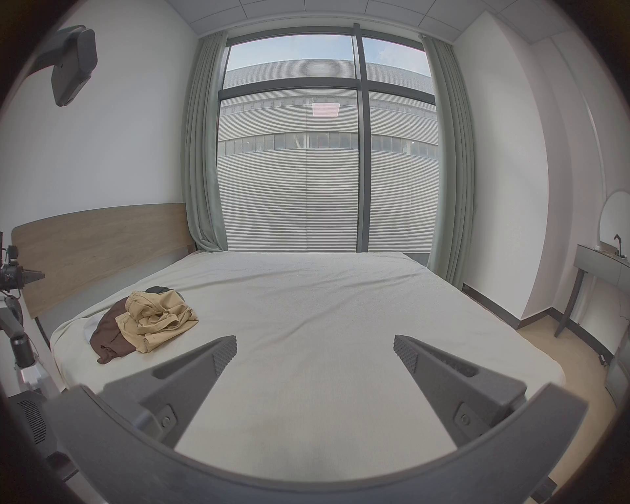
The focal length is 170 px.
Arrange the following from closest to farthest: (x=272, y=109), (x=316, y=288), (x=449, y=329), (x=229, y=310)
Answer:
(x=449, y=329)
(x=229, y=310)
(x=316, y=288)
(x=272, y=109)

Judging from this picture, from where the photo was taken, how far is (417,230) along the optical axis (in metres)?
1.440

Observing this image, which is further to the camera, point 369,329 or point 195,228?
point 195,228

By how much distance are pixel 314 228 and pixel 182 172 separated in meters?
1.362

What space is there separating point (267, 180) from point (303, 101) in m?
0.852

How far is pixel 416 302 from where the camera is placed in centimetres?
65.2

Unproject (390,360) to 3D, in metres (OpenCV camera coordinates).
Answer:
(0.204, 0.286, 0.384)

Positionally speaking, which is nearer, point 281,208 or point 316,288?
point 316,288

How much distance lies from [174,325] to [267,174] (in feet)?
4.523

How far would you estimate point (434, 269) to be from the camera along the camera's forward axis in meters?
1.385

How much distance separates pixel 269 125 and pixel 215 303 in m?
1.545

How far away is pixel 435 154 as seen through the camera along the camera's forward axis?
1.258 m

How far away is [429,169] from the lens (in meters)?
1.299

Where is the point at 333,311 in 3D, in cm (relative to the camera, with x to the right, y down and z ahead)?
(7.2, 22.3, 62.7)

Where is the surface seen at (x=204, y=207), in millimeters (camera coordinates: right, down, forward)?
(-983, -404, 1338)

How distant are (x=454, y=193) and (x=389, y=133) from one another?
2.591 ft

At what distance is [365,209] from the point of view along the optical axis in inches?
54.96

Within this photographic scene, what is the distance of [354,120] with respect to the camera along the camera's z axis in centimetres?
131.8

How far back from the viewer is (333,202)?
1521mm

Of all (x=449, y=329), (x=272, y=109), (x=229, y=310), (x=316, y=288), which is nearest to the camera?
(x=449, y=329)

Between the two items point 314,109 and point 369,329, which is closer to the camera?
point 369,329

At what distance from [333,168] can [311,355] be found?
4.817 ft

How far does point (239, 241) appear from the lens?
5.203ft
